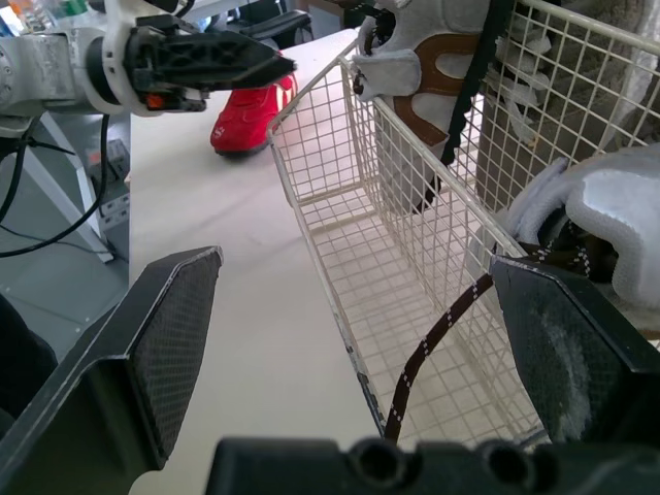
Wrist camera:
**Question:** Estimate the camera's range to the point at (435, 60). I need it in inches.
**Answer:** 7.9 in

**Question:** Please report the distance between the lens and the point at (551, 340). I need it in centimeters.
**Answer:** 7.5 cm

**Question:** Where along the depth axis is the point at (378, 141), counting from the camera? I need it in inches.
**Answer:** 9.9 in

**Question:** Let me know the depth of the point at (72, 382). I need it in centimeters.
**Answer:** 5.5 cm

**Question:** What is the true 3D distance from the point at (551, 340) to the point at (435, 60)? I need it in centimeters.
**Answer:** 16.7 cm

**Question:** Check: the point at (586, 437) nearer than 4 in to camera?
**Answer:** yes

